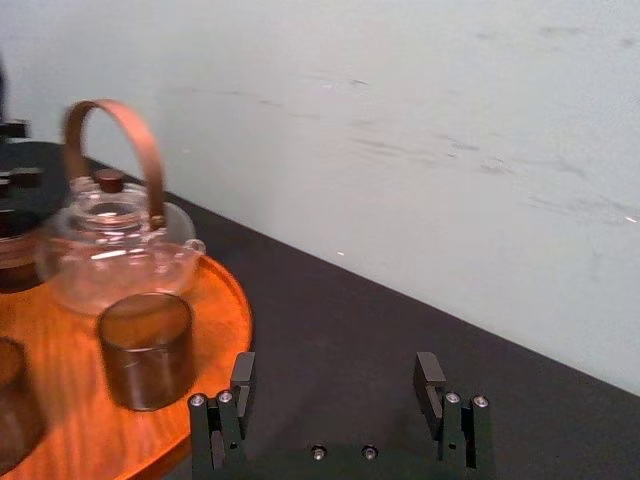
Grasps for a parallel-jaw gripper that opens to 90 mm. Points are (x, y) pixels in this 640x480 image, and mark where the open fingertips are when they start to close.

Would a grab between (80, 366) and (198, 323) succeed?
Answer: Yes

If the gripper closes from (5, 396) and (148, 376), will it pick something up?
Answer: No

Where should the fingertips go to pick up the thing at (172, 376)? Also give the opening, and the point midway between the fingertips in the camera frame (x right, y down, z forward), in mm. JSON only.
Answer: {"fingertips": [[84, 361], [208, 339]], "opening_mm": 86, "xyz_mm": [-129, 77, 292]}

